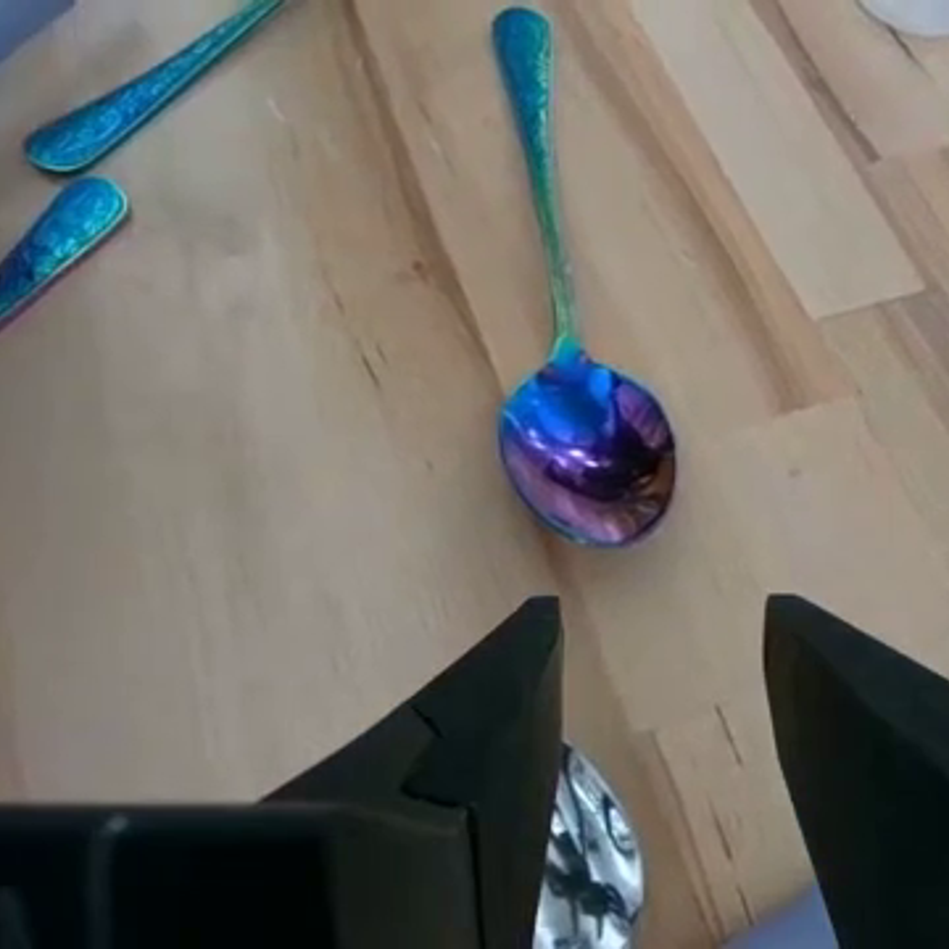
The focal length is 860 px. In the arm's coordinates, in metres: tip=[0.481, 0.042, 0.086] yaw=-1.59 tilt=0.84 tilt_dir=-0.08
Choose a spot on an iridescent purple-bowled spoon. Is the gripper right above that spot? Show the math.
Iridescent purple-bowled spoon: pixel (586, 431)
Where the gripper would land: (612, 755)
Gap right in the picture ≈ -0.007 m
Gap up in the picture ≈ 0.068 m
Picture right, in the arm's axes = (cos(yaw), sin(yaw)) = (cos(-1.59), sin(-1.59)) = (-0.019, -1.000)
Picture up, in the arm's axes = (-sin(yaw), cos(yaw)) = (1.000, -0.019)
Move = gap right × picture right + gap up × picture up = -0.007 × (-0.019, -1.000) + 0.068 × (1.000, -0.019) = (0.068, 0.006) m
Target = tip + move = (0.481, 0.042) + (0.068, 0.006) = (0.549, 0.048) m
Length of the move = √(0.068² + 0.006²) = 0.068 m
Lined up (within 0.02 m)? 0.068 ≥ 0.02, so no
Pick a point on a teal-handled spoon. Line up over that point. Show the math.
Teal-handled spoon: pixel (83, 214)
Where the gripper would land: (612, 755)
Gap right in the picture ≈ -0.148 m
Gap up in the picture ≈ 0.140 m
Picture right, in the arm's axes = (cos(yaw), sin(yaw)) = (cos(-1.59), sin(-1.59)) = (-0.019, -1.000)
Picture up, in the arm's axes = (-sin(yaw), cos(yaw)) = (1.000, -0.019)
Move = gap right × picture right + gap up × picture up = -0.148 × (-0.019, -1.000) + 0.140 × (1.000, -0.019) = (0.143, 0.145) m
Target = tip + move = (0.481, 0.042) + (0.143, 0.145) = (0.624, 0.187) m
Length of the move = √(0.143² + 0.145²) = 0.204 m
Already lined up (within 0.02 m)? 0.204 ≥ 0.02, so no
